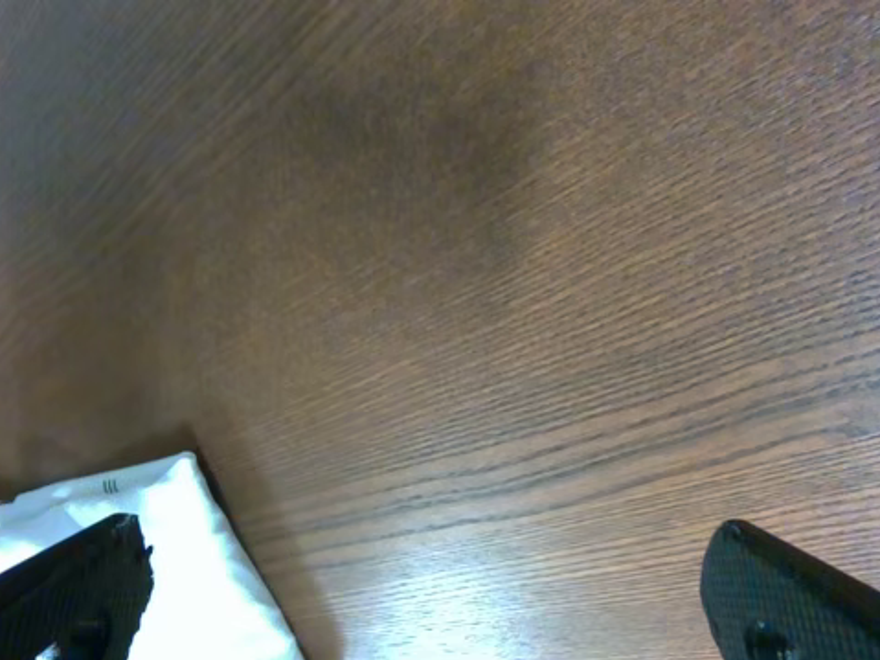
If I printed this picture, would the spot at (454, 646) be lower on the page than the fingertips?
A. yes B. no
A
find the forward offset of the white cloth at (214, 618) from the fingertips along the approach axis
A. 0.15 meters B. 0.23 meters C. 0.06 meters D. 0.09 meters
A
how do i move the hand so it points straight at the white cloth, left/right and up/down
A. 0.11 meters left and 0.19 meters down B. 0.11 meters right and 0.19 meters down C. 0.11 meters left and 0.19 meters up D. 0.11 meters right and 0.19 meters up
A
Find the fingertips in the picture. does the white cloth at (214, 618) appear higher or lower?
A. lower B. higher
A
